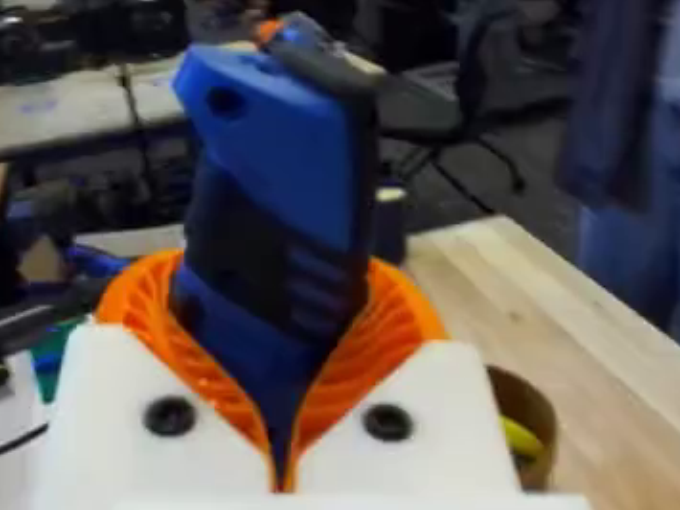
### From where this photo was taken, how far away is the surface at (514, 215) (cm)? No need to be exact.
Approximately 298 cm.

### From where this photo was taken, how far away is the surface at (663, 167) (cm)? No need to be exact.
Approximately 110 cm.

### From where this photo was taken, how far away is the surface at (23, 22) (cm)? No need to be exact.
Approximately 316 cm.

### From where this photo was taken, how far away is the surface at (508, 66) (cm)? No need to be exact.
Approximately 464 cm.

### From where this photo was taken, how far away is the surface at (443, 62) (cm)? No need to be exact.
Approximately 509 cm.

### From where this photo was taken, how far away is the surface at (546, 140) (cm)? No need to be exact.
Approximately 372 cm.

